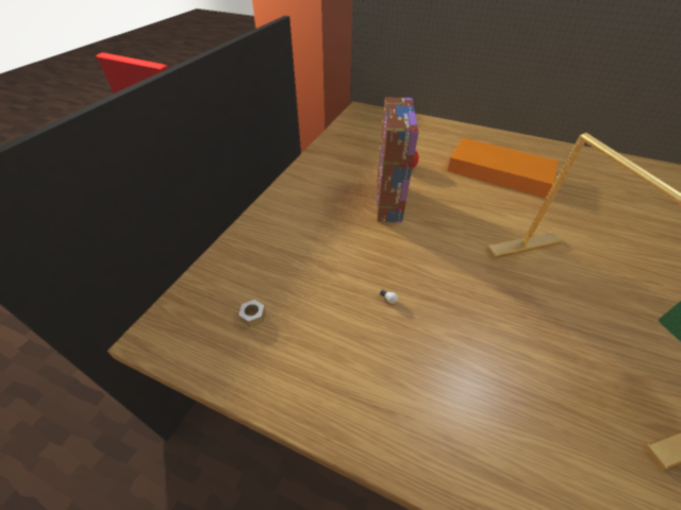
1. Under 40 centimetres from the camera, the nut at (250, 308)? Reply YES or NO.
NO.
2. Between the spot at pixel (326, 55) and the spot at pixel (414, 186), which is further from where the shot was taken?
The spot at pixel (326, 55).
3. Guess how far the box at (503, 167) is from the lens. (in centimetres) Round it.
87 centimetres.
